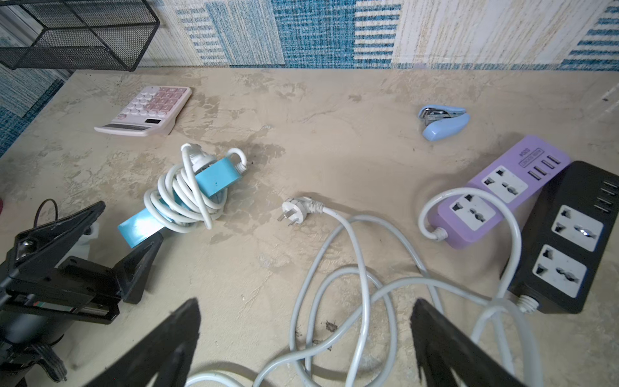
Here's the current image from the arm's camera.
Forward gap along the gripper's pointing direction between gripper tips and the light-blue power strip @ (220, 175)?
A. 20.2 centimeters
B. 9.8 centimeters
A.
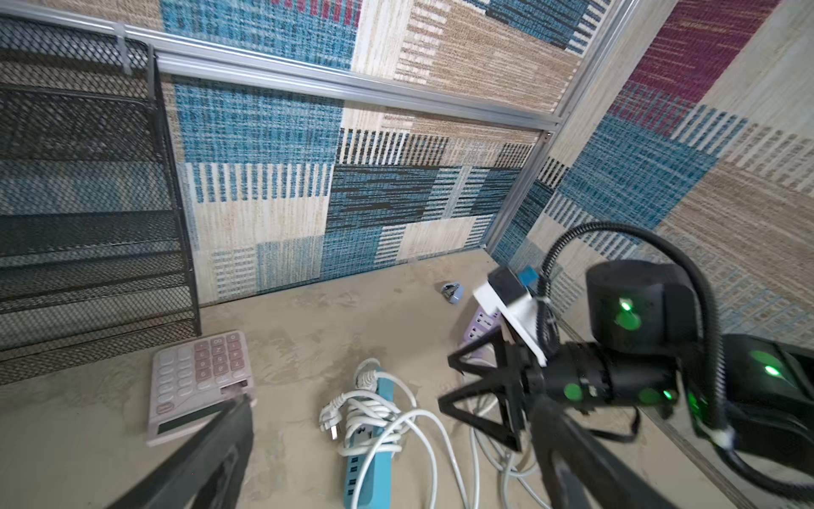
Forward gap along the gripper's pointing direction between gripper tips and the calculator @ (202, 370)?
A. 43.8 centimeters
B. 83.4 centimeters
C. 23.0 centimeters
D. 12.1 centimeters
C.
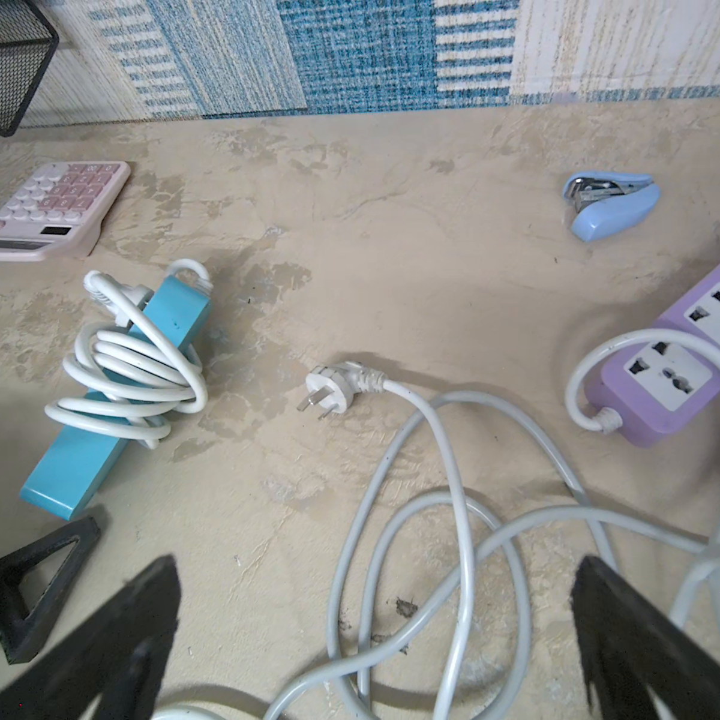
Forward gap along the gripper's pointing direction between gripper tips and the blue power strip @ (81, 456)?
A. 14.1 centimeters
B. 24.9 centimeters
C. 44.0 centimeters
A.
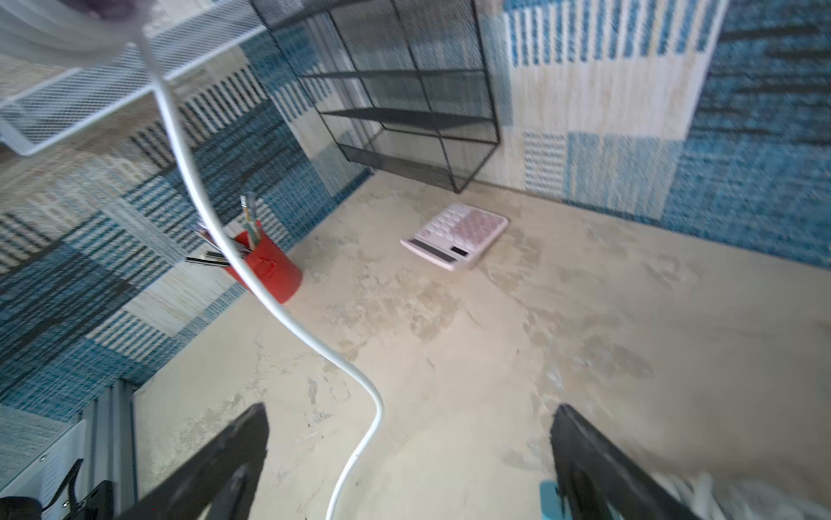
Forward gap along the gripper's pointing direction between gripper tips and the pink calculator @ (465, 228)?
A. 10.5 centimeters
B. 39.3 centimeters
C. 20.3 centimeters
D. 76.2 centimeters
B.
